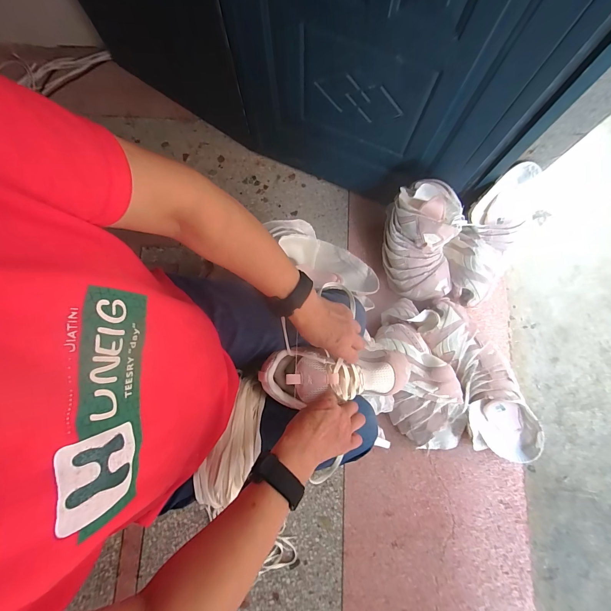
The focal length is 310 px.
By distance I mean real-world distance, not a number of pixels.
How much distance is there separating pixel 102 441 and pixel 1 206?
16.4 cm

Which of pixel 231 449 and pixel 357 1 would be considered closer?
pixel 231 449

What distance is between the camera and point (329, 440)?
0.393 metres

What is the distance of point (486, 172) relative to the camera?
813 millimetres

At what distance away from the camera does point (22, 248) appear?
178mm

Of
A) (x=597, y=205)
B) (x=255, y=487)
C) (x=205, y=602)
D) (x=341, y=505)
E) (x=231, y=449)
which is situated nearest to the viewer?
(x=205, y=602)

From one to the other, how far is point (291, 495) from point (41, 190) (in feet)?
1.144

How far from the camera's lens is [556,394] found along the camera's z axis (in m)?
0.988

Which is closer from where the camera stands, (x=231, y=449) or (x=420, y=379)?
(x=231, y=449)

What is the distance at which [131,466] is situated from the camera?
25.1cm

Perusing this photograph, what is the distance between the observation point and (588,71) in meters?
0.537

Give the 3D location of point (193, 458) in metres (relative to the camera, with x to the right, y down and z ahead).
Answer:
(-0.144, 0.196, 0.393)

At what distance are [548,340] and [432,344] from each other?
50.1 centimetres

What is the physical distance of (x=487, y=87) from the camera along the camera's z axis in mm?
567

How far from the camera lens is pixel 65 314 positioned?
201 mm

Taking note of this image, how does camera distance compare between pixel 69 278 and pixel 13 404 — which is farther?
pixel 69 278

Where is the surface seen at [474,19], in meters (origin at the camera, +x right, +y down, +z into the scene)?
(0.268, -0.454, 0.485)

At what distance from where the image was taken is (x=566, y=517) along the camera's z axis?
931mm

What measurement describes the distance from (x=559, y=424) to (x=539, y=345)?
0.251 meters

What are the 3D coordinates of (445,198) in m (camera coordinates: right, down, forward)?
(0.356, -0.272, 0.776)

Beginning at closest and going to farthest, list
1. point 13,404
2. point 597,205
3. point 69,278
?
point 13,404
point 69,278
point 597,205

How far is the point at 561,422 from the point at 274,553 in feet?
3.151

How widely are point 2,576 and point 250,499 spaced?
0.200 metres
